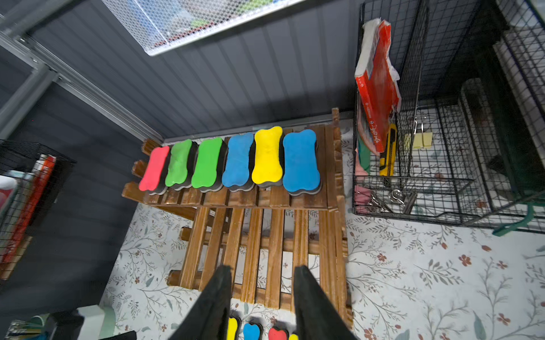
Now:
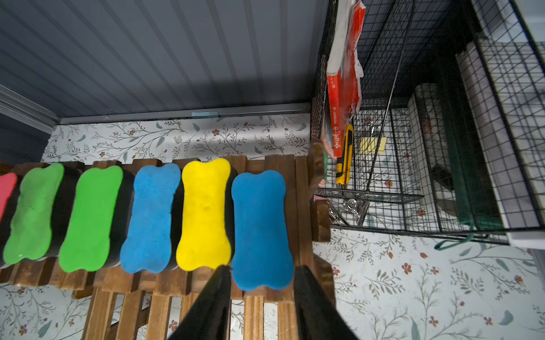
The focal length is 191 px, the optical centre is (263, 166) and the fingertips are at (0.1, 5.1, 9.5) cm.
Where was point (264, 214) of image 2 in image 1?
[302, 152]
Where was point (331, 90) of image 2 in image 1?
[361, 89]
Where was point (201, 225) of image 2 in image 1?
[265, 160]
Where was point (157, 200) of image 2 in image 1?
[241, 151]
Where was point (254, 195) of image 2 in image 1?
[296, 142]
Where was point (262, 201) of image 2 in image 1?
[301, 145]
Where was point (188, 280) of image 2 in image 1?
[256, 197]
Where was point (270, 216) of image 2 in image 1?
[306, 152]
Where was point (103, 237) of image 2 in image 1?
[213, 170]
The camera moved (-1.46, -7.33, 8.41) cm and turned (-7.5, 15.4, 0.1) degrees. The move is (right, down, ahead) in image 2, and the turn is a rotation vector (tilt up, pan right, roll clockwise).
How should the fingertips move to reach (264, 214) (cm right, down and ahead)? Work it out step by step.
In image 1: (302, 152)
Lens distortion: small
Without the rotation = (302, 152) rotated by (7.5, -15.4, -0.1) degrees = (250, 127)
Shift in y = 127 - 214 = -87 px
Pixels from centre = 127 - 166 = -39 px
Depth = (focal length · move down - pixels from centre · move ahead) / shift = (191 · (-7.33) - (-39) · 8.41) / (-87) = (-1400.03 - (-327.99)) / (-87) = -1072.04 / (-87) = 12.3 cm
Right of the camera ≈ 0.0 cm
Down from the camera ≈ 2.9 cm
Offset = (right, down, depth) - fingertips = (0.0, 2.9, 12.3) - (0.1, 5.1, 9.5) = (-0.1, -2.2, 2.8) cm
Is that point where the fingertips would close? no
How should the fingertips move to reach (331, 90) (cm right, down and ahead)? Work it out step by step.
In image 1: (361, 89)
Lens distortion: small
Without the rotation = (361, 89) rotated by (7.5, -15.4, -0.1) degrees = (306, 67)
Shift in x = 306 - 331 = -25 px
Pixels from centre = 306 - 263 = 43 px
Depth = (focal length · move right - pixels from centre · move ahead) / shift = (191 · (-1.46) - 43 · 8.41) / (-25) = (-278.86 - 361.63) / (-25) = -640.49 / (-25) = 25.6 cm
Right of the camera ≈ 9.1 cm
Down from the camera ≈ -9.5 cm
Offset = (right, down, depth) - fingertips = (9.1, -9.5, 25.6) - (0.1, 5.1, 9.5) = (9.0, -14.6, 16.1) cm
Is that point where the fingertips would close? no
